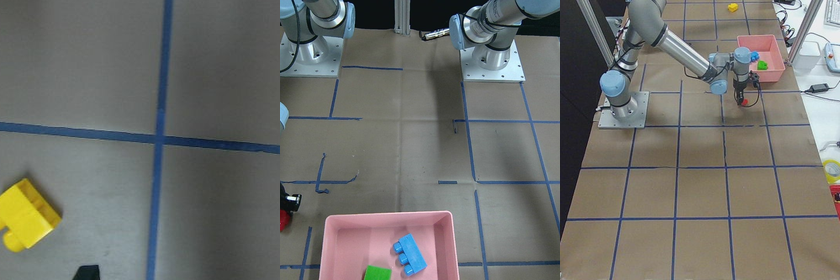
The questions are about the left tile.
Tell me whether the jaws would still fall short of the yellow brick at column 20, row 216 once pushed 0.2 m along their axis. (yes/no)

yes

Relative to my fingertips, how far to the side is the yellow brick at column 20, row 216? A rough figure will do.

Close to 0.20 m to the left.

